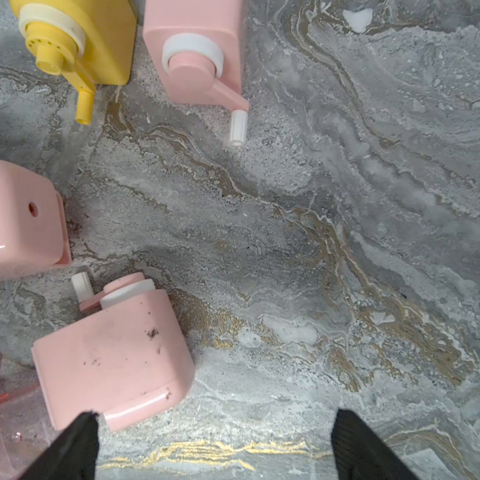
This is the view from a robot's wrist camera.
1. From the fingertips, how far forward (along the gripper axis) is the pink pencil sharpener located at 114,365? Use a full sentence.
Projected onto the approach axis, the distance from the fingertips to the pink pencil sharpener located at 114,365 comes to 69 mm.
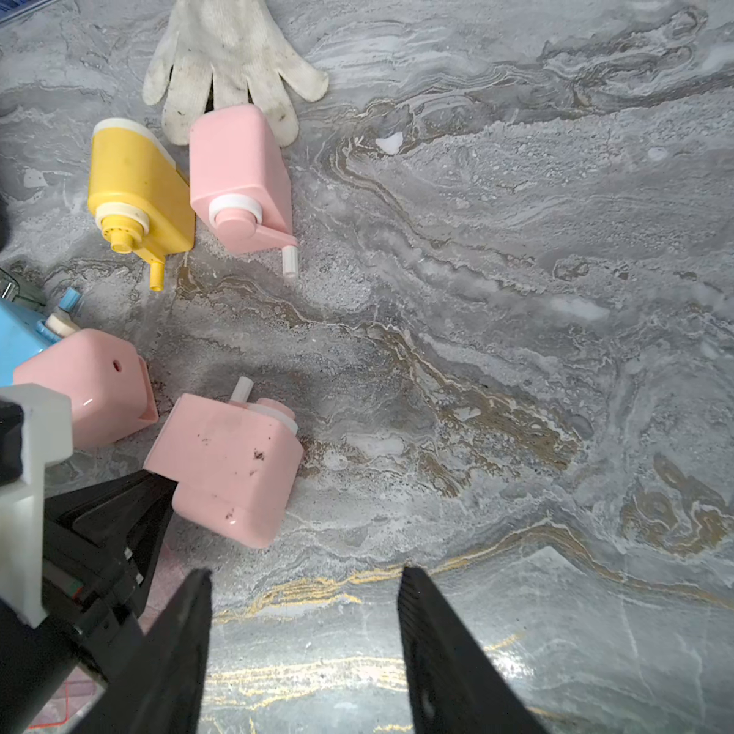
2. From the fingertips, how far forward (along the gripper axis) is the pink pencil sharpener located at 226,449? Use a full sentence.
Projected onto the approach axis, the distance from the fingertips to the pink pencil sharpener located at 226,449 comes to 134 mm.
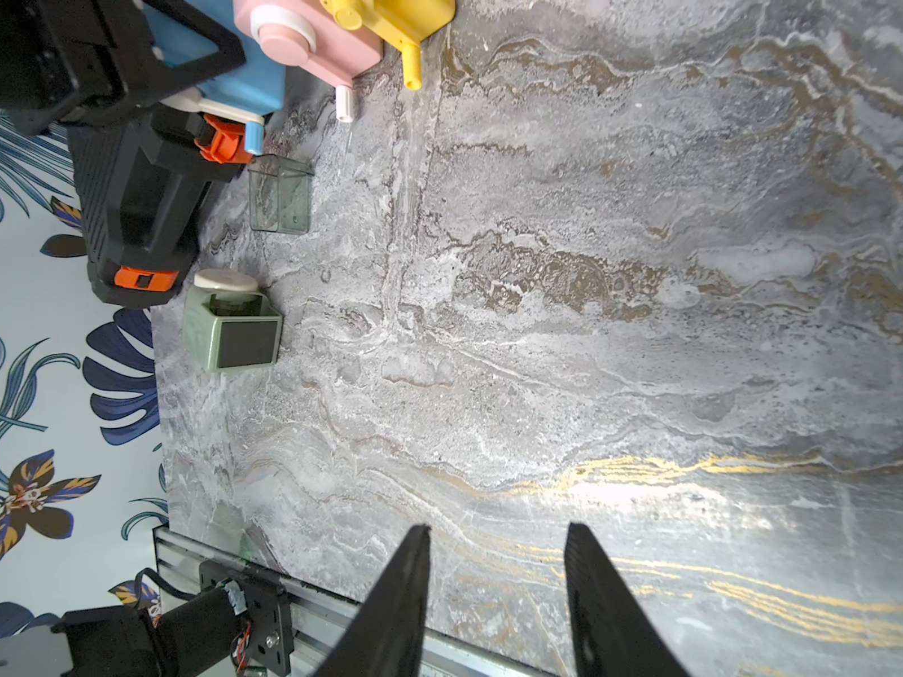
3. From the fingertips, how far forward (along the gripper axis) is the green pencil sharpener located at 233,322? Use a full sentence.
Projected onto the approach axis, the distance from the fingertips to the green pencil sharpener located at 233,322 comes to 223 mm.
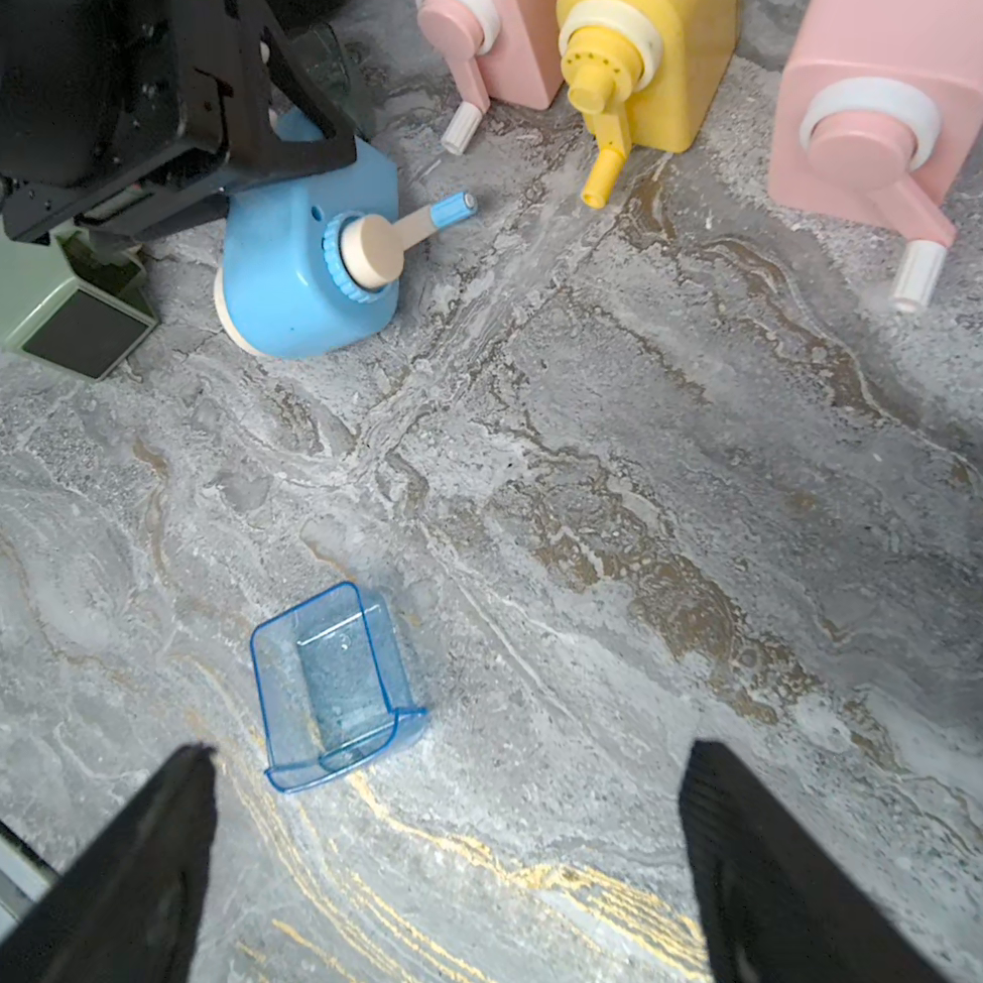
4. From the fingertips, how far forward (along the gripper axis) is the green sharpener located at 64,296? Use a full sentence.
Projected onto the approach axis, the distance from the fingertips to the green sharpener located at 64,296 comes to 234 mm.
